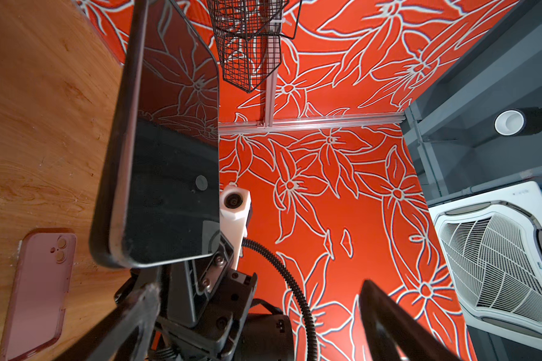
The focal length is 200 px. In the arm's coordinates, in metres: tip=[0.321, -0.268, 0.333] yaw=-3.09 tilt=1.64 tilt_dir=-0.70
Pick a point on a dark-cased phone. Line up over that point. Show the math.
Dark-cased phone: at (167, 176)
Where the gripper would land: left of the picture
Offset right in the picture ≈ -0.050 m, ignoring height (the point only appears right of the landing spot because of the viewpoint)
Offset up in the picture ≈ -0.019 m
Picture right, in the arm's axes = (cos(yaw), sin(yaw)) = (cos(-3.09), sin(-3.09)) = (-0.999, -0.052)
Picture up, in the arm's axes = (-sin(yaw), cos(yaw)) = (0.052, -0.999)
Move = offset right · picture right + offset up · picture up = -0.050 · (-0.999, -0.052) + (-0.019) · (0.052, -0.999) = (0.049, 0.022) m
New position = tip + move = (0.321, -0.268) + (0.049, 0.022) = (0.370, -0.246) m
Distance to move = √(0.049² + 0.022²) = 0.054 m
Lined up before moving (within 0.02 m)? 0.054 ≥ 0.02, so no
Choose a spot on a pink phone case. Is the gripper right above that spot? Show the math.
Pink phone case: at (39, 293)
Where the gripper would land: left of the picture
Offset right in the picture ≈ 0.000 m
Offset up in the picture ≈ 0.217 m
Picture right, in the arm's axes = (cos(yaw), sin(yaw)) = (cos(-3.09), sin(-3.09)) = (-0.999, -0.052)
Picture up, in the arm's axes = (-sin(yaw), cos(yaw)) = (0.052, -0.999)
Move = offset right · picture right + offset up · picture up = 0.000 · (-0.999, -0.052) + 0.217 · (0.052, -0.999) = (0.011, -0.217) m
New position = tip + move = (0.321, -0.268) + (0.011, -0.217) = (0.332, -0.485) m
Distance to move = √(0.011² + (-0.217)²) = 0.217 m
Lined up (within 0.02 m)? 0.217 ≥ 0.02, so no
